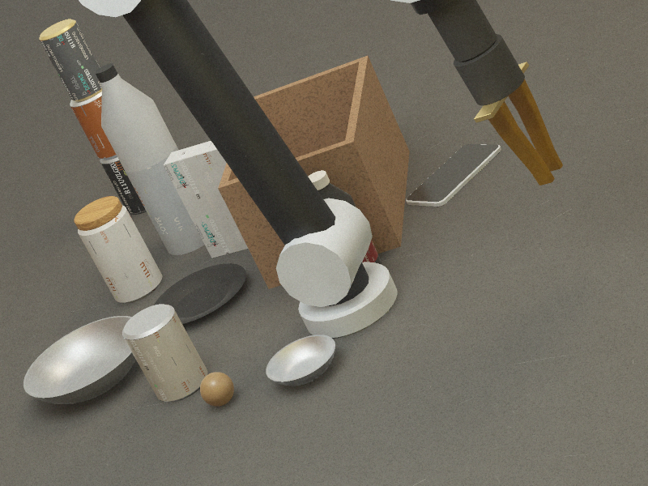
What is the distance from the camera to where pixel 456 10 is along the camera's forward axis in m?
1.653

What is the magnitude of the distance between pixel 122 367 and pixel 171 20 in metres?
0.500

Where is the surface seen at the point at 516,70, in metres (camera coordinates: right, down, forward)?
(0.217, -0.195, 1.693)

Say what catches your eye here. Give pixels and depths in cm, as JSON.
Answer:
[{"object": "bowl", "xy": [301, 360], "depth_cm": 188.8}, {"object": "bottle", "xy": [146, 158], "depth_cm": 225.6}]

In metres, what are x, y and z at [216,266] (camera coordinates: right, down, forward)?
(-0.158, 0.035, 2.208)

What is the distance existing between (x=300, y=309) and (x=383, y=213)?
19.1cm

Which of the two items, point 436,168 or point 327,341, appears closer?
point 327,341

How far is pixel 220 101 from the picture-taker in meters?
1.798

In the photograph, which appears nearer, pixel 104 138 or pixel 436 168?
pixel 436 168

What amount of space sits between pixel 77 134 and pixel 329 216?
1302 millimetres

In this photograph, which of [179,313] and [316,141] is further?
[316,141]

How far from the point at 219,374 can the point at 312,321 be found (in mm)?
138

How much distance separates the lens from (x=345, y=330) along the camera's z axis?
1.897 m

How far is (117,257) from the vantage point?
2.214m

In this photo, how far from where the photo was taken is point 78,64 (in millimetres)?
2430

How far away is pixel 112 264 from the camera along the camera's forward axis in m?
2.219

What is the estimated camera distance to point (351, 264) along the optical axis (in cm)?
186.7

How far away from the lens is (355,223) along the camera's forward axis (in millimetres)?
1909
